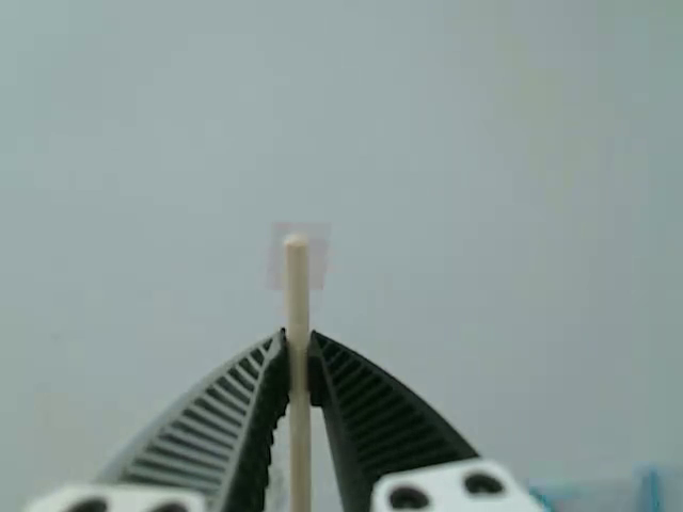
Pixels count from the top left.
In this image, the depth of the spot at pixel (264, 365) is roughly 10.6 cm.
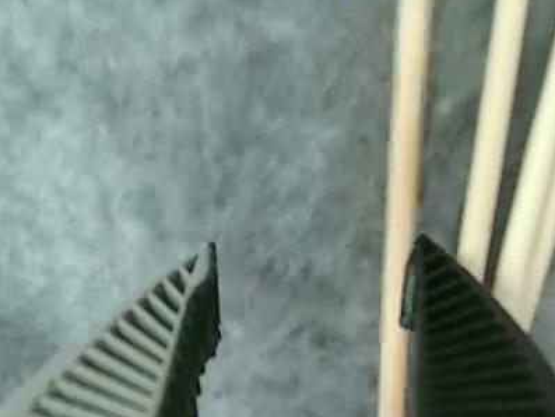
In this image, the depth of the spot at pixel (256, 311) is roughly 14.8 cm.
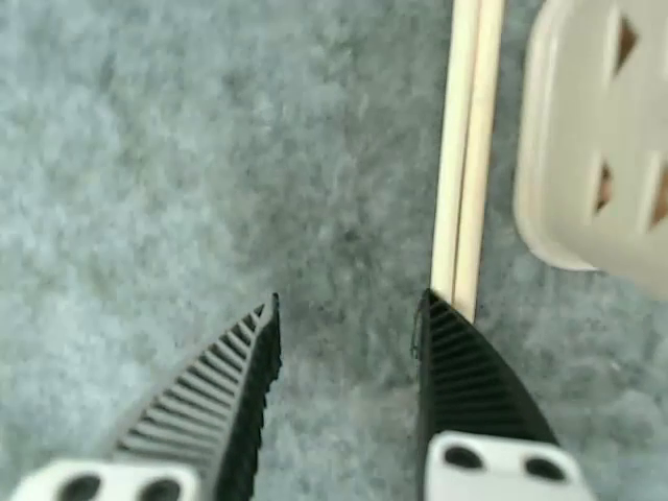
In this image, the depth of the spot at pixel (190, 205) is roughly 13.7 cm.
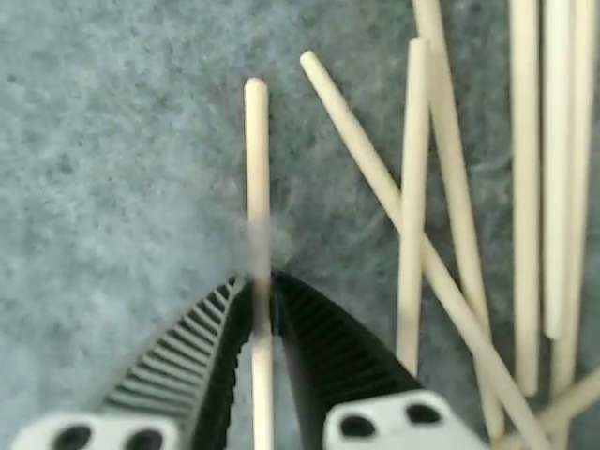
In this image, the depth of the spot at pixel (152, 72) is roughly 12.0 cm.
